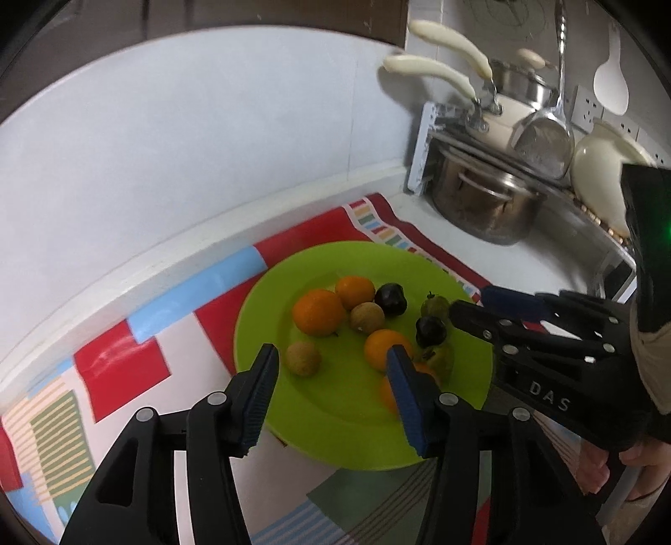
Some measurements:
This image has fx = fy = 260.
From where this photo was taken, how far away is point 384,271?
(A) 135 millimeters
(B) 961 millimeters
(C) 260 millimeters
(D) 500 millimeters
C
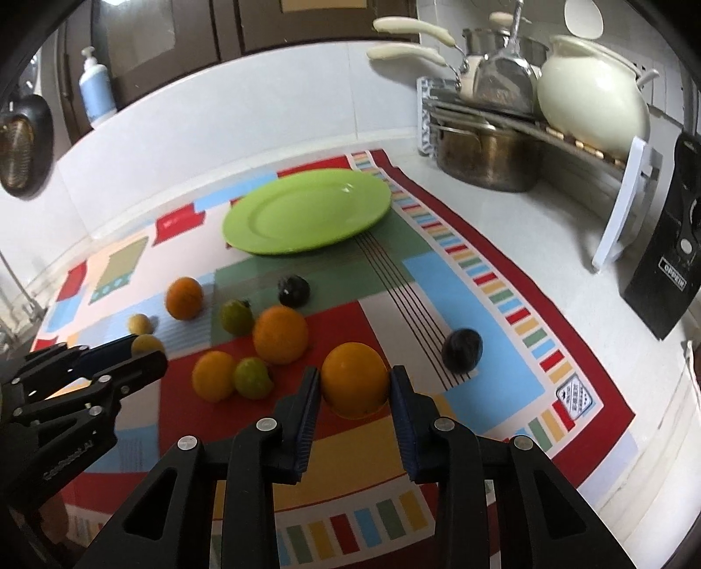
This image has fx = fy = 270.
From where this photo was taken, how far away is point 477,432?
(A) 1359 millimeters
(B) 635 millimeters
(C) 297 millimeters
(D) 139 millimeters
D
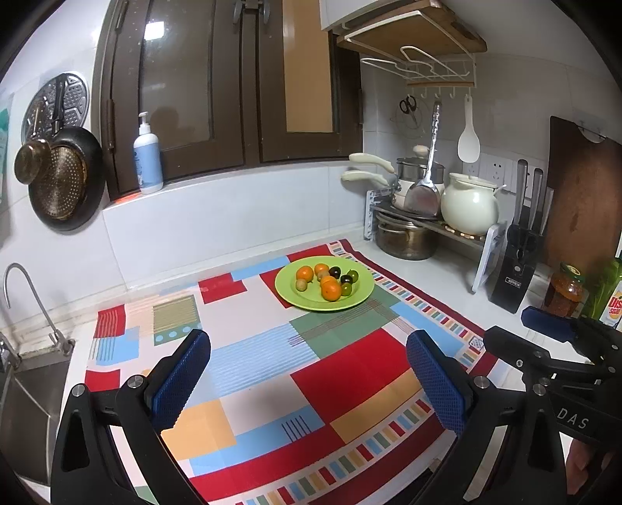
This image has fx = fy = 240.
From where this photo was taken, how far away is point 177,327?
(A) 1867 millimeters
(B) 413 millimeters
(C) 879 millimeters
B
